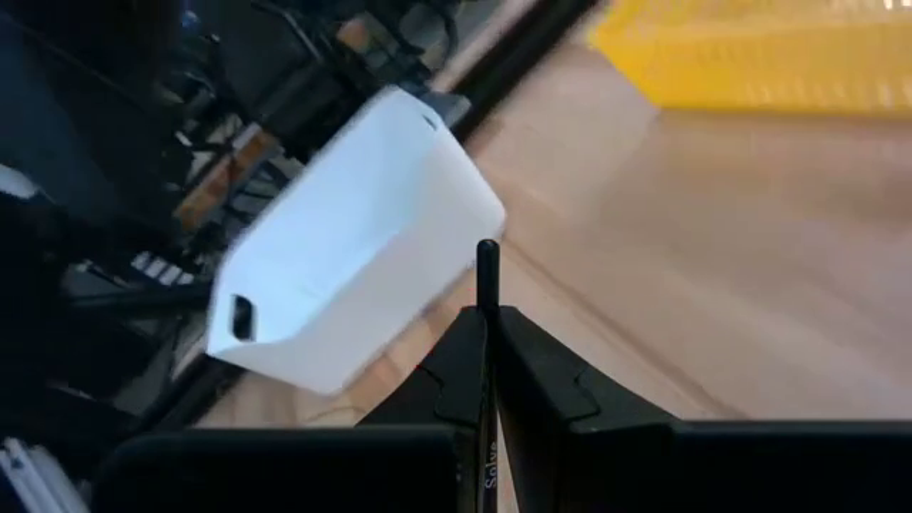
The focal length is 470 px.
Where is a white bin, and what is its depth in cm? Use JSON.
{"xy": [342, 257], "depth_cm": 38.9}
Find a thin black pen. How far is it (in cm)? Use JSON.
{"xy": [485, 285], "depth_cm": 10.6}
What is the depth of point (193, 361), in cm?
46.7
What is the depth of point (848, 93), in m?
0.178
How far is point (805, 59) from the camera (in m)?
0.175
